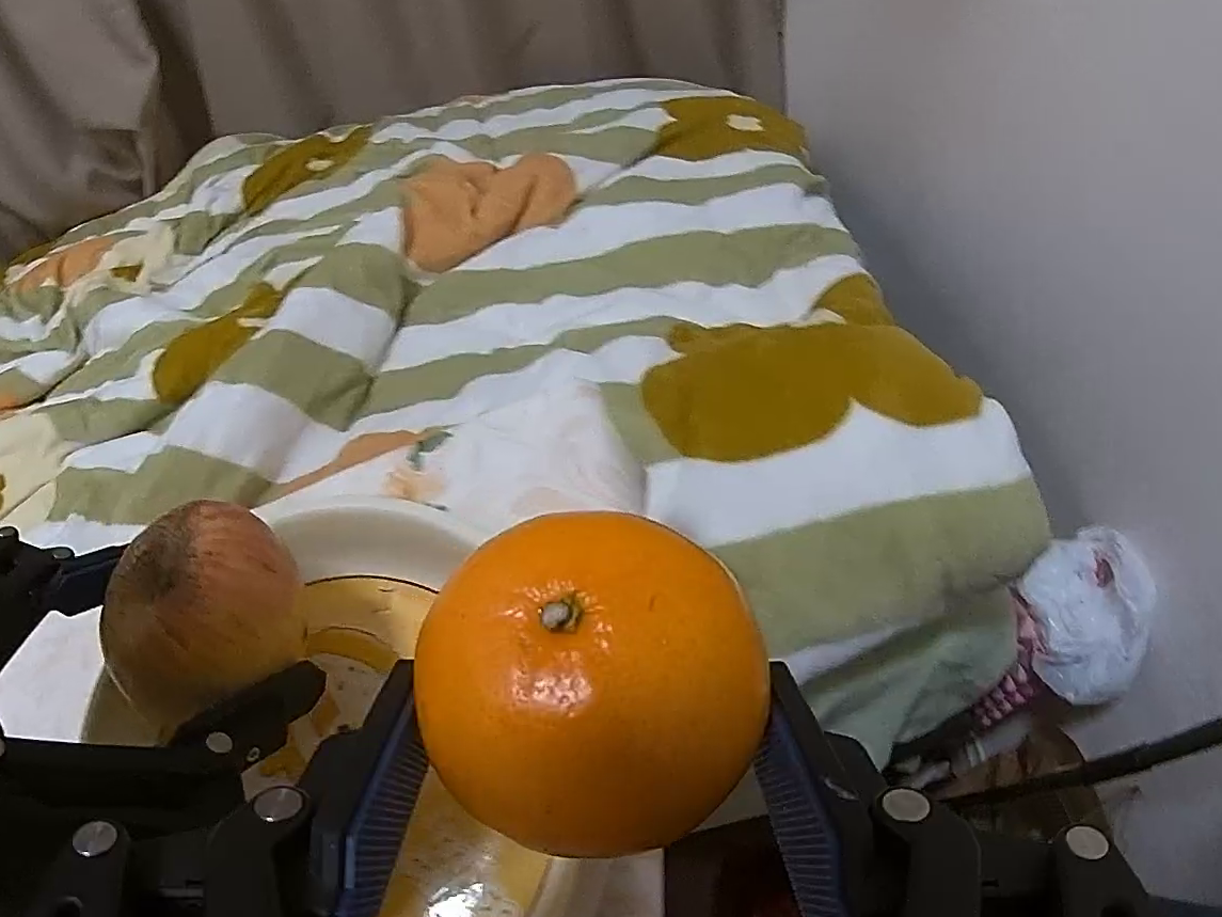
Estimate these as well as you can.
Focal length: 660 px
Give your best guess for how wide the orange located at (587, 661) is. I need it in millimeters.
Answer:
54 millimeters.
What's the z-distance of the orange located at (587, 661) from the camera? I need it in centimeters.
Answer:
8.6 centimeters.
